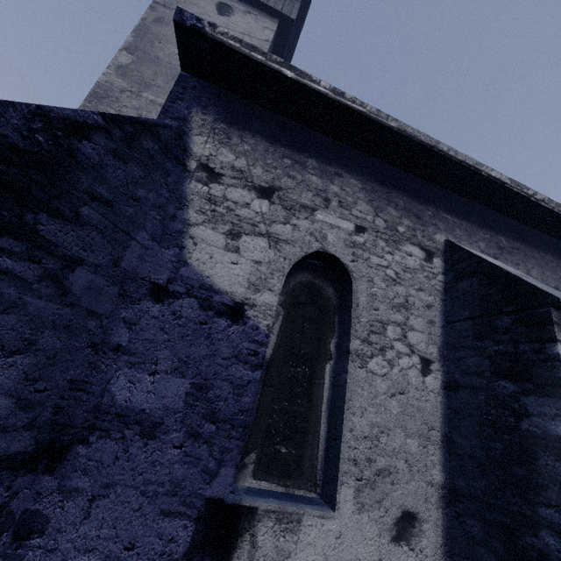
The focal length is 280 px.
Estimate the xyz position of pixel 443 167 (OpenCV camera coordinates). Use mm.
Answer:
(2307, -1590, 3959)

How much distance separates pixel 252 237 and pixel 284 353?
139 centimetres

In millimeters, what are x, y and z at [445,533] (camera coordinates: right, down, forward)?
(1692, 2590, 2873)

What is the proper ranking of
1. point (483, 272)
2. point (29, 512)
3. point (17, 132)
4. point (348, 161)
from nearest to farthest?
point (17, 132) < point (29, 512) < point (483, 272) < point (348, 161)

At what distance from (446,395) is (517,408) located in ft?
2.59

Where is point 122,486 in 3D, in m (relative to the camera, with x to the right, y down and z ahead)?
(-1.26, 1.64, 2.23)

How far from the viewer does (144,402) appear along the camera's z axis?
2.44 m

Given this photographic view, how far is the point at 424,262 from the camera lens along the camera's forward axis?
386cm

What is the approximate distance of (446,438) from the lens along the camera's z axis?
10.5ft

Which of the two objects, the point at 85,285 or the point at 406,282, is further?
the point at 406,282

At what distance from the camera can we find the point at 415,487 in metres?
2.92

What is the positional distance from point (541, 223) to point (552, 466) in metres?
3.98

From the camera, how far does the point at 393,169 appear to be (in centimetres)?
422

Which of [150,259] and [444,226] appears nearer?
[150,259]

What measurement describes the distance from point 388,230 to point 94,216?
3394 millimetres

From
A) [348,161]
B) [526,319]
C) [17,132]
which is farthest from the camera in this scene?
[348,161]

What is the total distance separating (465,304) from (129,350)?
3.75 metres

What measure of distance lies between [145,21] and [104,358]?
8.43 metres

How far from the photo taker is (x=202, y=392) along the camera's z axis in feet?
8.52

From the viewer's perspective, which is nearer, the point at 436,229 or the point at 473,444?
the point at 473,444

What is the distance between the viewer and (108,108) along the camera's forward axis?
583 cm

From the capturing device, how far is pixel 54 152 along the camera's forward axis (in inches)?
81.4

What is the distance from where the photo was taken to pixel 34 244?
2002mm
